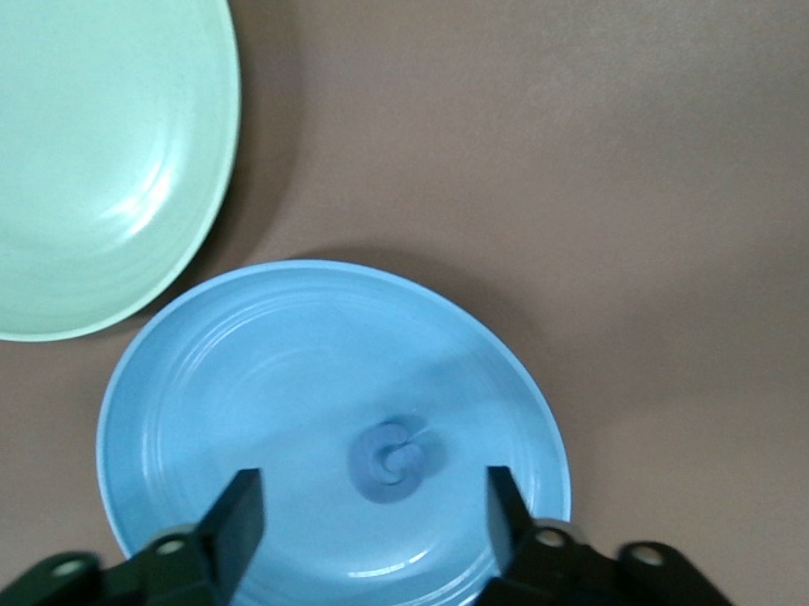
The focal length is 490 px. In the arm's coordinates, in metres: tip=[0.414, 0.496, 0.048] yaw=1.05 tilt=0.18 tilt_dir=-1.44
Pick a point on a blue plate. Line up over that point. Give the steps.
Blue plate: pixel (252, 380)
Where the gripper would land: (398, 414)
Gap right in the image ≈ -0.068 m
Gap up in the image ≈ 0.013 m
Image right, in the arm's axes = (cos(yaw), sin(yaw)) = (cos(1.05), sin(1.05)) = (0.498, 0.867)
Image up, in the arm's axes = (-sin(yaw), cos(yaw)) = (-0.867, 0.498)
Move = gap right × image right + gap up × image up = -0.068 × (0.498, 0.867) + 0.013 × (-0.867, 0.498) = (-0.045, -0.052) m
New position = tip + move = (0.414, 0.496) + (-0.045, -0.052) = (0.369, 0.444) m
Length of the move = √((-0.045)² + (-0.052)²) = 0.069 m
Already lined up (within 0.02 m)? 0.069 ≥ 0.02, so no
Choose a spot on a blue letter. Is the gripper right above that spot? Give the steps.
Blue letter: pixel (393, 457)
Where the gripper would land: (398, 414)
Gap right in the image ≈ -0.002 m
Gap up in the image ≈ -0.020 m
Image right, in the arm's axes = (cos(yaw), sin(yaw)) = (cos(1.05), sin(1.05)) = (0.498, 0.867)
Image up, in the arm's axes = (-sin(yaw), cos(yaw)) = (-0.867, 0.498)
Move = gap right × image right + gap up × image up = -0.002 × (0.498, 0.867) + (-0.020) × (-0.867, 0.498) = (0.016, -0.012) m
New position = tip + move = (0.414, 0.496) + (0.016, -0.012) = (0.430, 0.484) m
Length of the move = √(0.016² + (-0.012)²) = 0.02000 m
Lined up (within 0.02 m)? 0.02000 ≥ 0.02, so no
